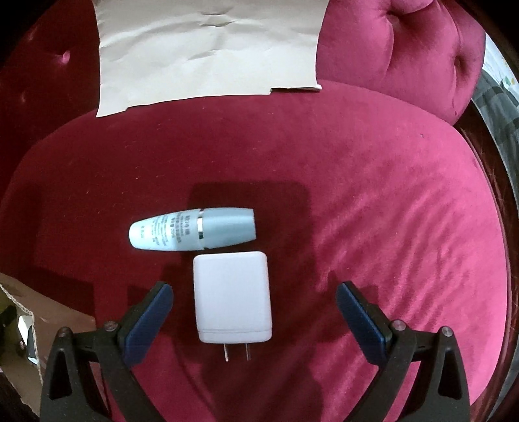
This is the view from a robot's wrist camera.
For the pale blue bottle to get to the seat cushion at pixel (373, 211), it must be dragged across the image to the right.
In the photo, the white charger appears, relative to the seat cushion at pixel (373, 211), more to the left.
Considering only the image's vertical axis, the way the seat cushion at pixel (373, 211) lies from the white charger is up.
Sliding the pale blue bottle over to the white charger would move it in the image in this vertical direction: down.
